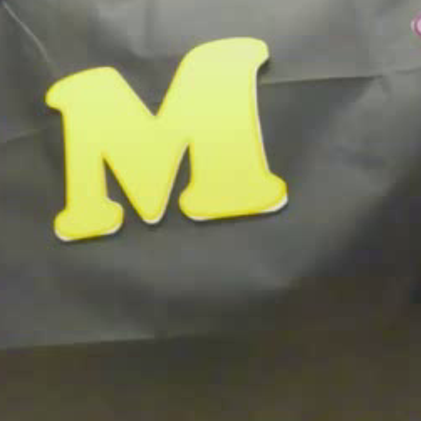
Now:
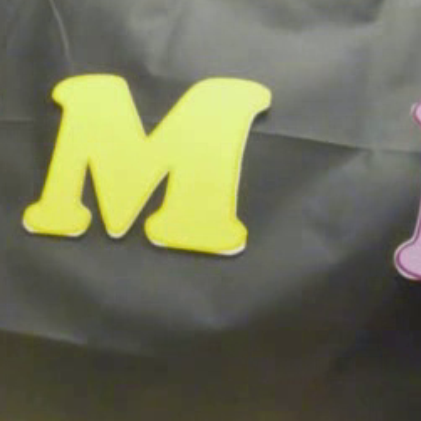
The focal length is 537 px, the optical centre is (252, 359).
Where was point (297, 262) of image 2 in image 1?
[345, 201]
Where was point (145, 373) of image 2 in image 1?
[224, 351]
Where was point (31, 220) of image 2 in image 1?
[63, 229]
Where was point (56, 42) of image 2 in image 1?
[32, 53]
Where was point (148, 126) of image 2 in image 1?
[153, 106]
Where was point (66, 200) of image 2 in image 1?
[92, 199]
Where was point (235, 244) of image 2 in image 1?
[276, 198]
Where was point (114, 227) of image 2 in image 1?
[149, 213]
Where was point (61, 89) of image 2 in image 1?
[53, 94]
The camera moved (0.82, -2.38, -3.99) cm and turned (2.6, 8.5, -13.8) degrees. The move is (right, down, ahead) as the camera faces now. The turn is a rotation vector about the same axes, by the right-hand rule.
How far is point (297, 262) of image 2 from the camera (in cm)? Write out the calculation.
Same point in image 1: (345, 201)
Lens distortion: too large to triangulate
Depth ≈ 73.4 cm
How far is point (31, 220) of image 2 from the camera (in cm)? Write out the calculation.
Same point in image 1: (63, 229)
Lens distortion: too large to triangulate
Depth ≈ 76.8 cm
